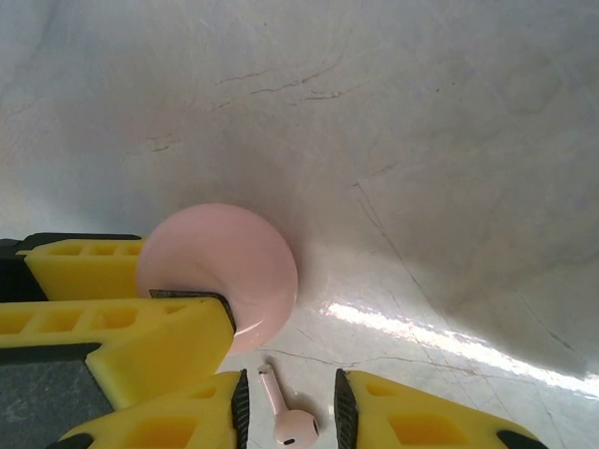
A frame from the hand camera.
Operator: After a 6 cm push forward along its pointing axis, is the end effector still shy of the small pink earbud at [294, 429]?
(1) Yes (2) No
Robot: (2)
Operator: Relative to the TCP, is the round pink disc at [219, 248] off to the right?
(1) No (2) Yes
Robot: (1)
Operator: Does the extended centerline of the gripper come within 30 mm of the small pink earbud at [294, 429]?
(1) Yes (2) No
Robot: (2)
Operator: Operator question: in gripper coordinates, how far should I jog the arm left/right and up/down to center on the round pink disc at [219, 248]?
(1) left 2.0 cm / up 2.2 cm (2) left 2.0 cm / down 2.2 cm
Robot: (1)
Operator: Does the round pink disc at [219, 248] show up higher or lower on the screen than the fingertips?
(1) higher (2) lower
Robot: (1)
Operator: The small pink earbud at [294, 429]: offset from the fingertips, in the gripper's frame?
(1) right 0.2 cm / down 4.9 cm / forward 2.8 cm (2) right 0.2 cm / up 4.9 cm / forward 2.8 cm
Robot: (1)
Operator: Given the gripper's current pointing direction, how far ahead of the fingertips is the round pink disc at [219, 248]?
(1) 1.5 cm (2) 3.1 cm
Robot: (2)
